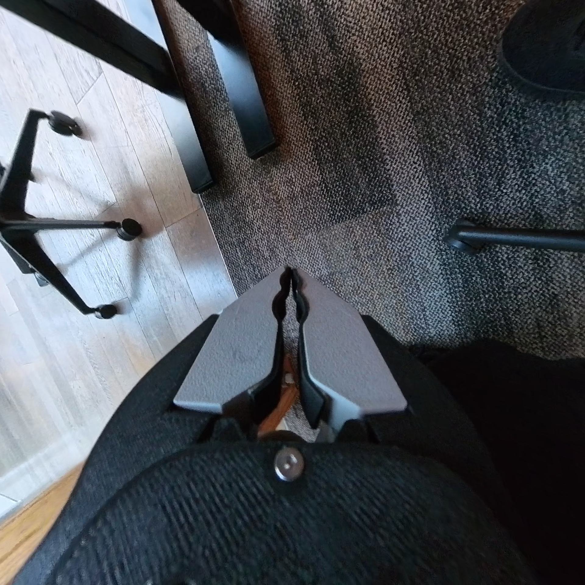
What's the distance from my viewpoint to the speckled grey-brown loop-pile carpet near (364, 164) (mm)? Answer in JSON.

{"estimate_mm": 503}

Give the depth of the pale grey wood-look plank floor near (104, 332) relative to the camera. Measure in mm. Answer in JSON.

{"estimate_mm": 1056}

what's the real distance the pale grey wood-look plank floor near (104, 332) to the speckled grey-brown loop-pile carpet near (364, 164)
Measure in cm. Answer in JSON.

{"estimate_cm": 119}

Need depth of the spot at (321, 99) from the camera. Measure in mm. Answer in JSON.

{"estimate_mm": 500}

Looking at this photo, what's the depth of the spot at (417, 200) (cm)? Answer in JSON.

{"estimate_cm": 48}

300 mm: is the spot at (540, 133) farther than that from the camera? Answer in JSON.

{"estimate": true}

